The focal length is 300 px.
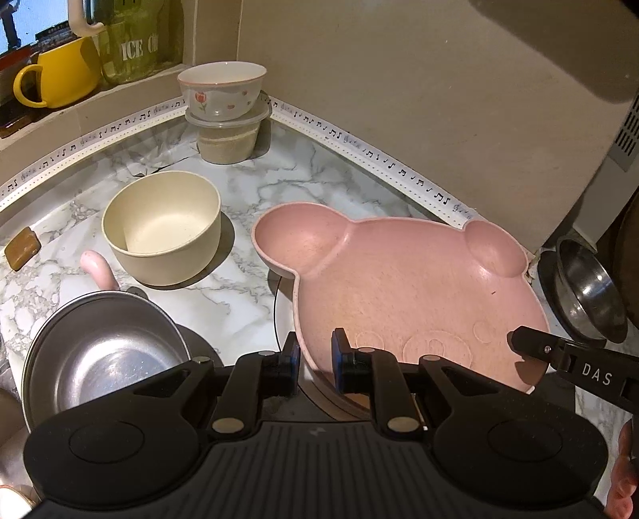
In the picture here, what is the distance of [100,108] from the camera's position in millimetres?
265

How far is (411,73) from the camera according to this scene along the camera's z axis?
0.24m

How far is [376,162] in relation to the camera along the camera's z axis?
1.074ft

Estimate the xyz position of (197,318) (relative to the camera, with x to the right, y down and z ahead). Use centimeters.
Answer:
(-10.0, 4.5, 23.6)

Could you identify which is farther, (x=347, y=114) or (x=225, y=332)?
(x=347, y=114)

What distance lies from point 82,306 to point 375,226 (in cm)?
21.8

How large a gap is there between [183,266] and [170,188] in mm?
99

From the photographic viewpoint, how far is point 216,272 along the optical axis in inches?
10.57

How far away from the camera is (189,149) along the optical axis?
0.39 metres

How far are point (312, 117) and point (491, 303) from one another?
30.4cm

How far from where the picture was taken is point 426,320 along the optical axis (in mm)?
202

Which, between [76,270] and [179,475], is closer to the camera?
[179,475]

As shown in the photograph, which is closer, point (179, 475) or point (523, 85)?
point (179, 475)

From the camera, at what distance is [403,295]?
210 millimetres

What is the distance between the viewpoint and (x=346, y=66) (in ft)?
0.93

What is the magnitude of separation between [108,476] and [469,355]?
0.696 ft

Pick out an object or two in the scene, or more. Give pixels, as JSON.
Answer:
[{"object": "white plate", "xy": [285, 319]}]

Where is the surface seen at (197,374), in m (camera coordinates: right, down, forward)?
(-0.036, 0.033, 0.081)
